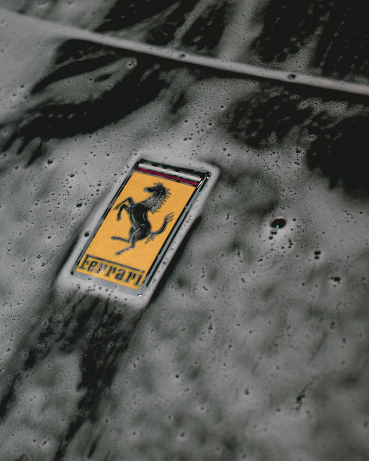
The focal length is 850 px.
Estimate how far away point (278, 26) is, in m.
0.588
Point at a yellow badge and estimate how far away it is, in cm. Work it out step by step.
Position in the image: (139, 224)
Endpoints: (99, 277), (182, 168)
Span in the image = sqrt((182 - 99)^2 + (277 - 168)^2) = 137 px
Physical span: about 8.2 cm
Distance from the camera = focal length * physical span / span in the image = 850 * 8.2 / 137 = 50.9 cm
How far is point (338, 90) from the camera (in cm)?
54.7
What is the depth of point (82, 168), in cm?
54.8
